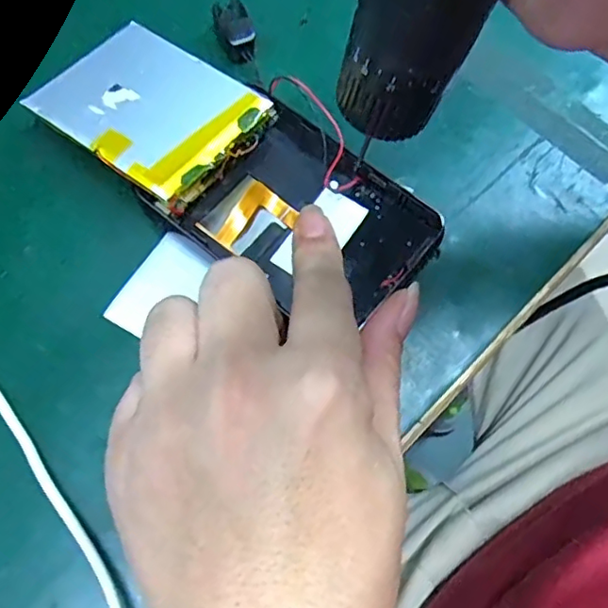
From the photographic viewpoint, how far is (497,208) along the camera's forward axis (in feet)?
0.812

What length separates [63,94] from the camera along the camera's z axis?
23.1 centimetres

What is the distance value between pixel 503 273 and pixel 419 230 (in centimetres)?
4.1

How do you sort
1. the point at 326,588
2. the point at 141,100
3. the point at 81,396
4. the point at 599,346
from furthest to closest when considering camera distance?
the point at 599,346 > the point at 141,100 > the point at 81,396 > the point at 326,588

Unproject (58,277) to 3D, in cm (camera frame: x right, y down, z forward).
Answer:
(-9.5, -1.0, 22.4)

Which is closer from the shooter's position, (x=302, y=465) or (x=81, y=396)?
(x=302, y=465)

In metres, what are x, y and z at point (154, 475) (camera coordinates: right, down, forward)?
(-0.041, 0.047, 0.157)

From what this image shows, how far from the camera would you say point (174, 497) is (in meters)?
0.154

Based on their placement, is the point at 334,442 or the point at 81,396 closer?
the point at 334,442

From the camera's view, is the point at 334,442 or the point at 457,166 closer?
the point at 334,442

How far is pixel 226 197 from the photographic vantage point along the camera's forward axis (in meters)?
0.233

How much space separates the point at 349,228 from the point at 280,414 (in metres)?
0.102

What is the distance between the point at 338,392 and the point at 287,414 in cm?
1.5

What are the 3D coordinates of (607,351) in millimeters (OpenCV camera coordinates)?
(205, 32, 393)

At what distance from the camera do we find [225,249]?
228 millimetres

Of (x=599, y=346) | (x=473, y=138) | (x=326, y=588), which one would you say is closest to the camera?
(x=326, y=588)

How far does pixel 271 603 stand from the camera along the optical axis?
0.146m

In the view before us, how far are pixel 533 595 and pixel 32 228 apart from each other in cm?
25.7

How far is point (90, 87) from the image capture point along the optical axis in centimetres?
23.3

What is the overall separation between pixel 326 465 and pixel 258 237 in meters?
0.107

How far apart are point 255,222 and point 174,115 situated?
5.2 centimetres

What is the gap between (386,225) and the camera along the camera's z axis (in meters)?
0.231

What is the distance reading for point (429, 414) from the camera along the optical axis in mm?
215
